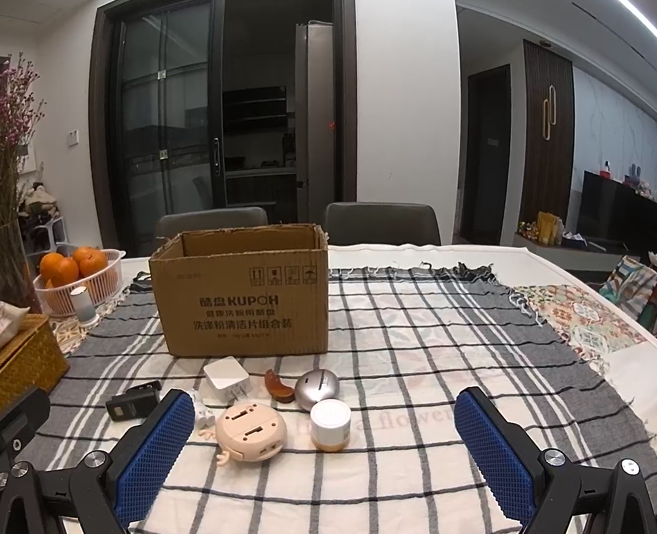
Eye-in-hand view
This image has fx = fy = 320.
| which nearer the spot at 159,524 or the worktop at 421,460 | the spot at 159,524 |
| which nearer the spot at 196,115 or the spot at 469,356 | the spot at 469,356 |
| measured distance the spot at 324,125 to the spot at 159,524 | 1.91 m |
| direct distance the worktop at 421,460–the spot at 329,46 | 2.01 m |
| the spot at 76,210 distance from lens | 1.53 m |
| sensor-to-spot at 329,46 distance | 1.57 m |
